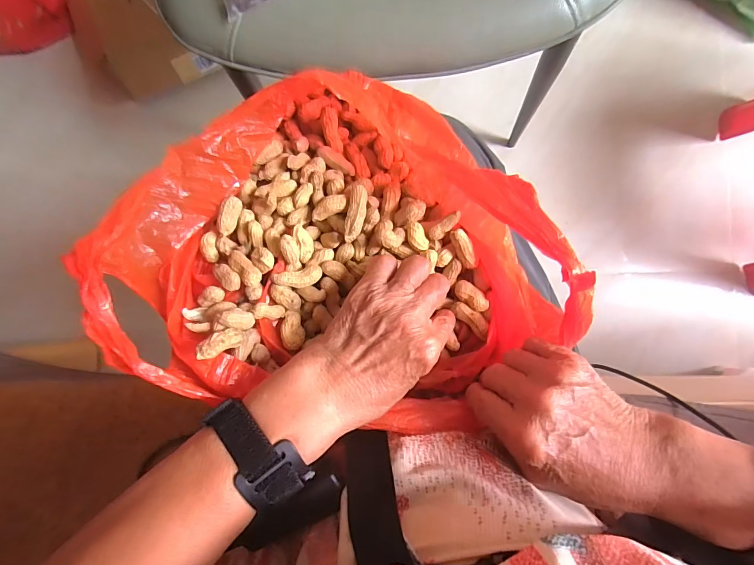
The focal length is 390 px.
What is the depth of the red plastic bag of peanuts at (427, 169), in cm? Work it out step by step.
Opposite edges: (71, 276), (595, 276)
Physical size ≈ 35.4 cm
Size in pixels = 595 − 71 = 524 px
Distance from the camera = focal length × physical size / size in pixels = 390 × 35.4 / 524 = 26.3 cm
